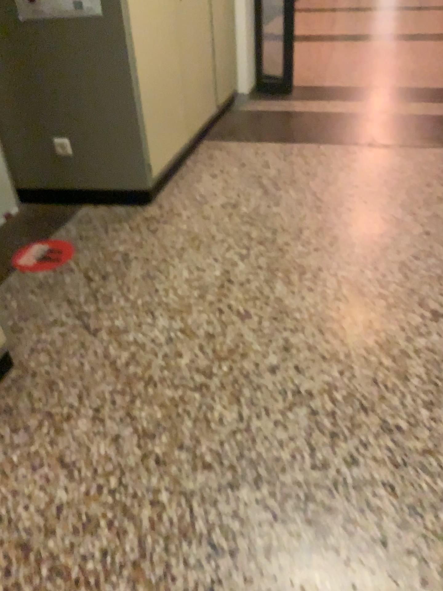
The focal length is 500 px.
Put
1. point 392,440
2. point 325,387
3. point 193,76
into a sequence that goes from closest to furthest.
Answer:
1. point 392,440
2. point 325,387
3. point 193,76

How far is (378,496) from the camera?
135 centimetres

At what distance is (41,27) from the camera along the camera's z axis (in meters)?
2.41

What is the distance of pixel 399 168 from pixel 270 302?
5.32ft

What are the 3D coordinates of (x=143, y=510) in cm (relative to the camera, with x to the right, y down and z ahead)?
(-21, 60, 135)

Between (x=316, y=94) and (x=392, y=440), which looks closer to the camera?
(x=392, y=440)

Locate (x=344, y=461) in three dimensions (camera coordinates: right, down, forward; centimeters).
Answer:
(36, 50, 145)

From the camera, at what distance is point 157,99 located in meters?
2.73

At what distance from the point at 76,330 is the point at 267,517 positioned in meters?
1.07

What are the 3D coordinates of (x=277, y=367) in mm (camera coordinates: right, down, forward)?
(200, 276, 1765)

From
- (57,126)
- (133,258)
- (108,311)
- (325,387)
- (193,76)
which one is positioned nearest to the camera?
(325,387)

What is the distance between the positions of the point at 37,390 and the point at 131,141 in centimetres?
146

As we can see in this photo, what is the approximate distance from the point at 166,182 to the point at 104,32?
969 mm

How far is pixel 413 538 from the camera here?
125 centimetres

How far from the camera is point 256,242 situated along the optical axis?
97.8 inches

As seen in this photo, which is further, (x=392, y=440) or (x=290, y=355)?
(x=290, y=355)

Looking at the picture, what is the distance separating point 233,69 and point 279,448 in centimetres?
347

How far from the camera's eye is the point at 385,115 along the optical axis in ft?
13.0

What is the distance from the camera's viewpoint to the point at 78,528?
1320mm

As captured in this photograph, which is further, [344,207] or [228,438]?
[344,207]

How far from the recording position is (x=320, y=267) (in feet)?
7.43

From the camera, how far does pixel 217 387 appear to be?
1.70 m

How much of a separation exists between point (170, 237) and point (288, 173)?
102 centimetres
